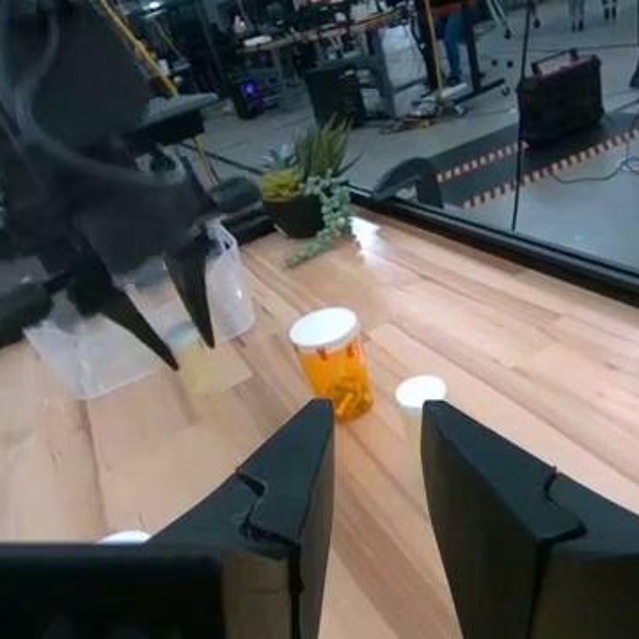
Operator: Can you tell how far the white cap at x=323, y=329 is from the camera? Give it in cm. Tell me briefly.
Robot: Depth: 37.8cm.
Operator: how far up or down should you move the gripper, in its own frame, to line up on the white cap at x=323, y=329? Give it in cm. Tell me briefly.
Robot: You'd move 8.0cm down.
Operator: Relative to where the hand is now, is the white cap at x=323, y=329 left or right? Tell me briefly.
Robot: left
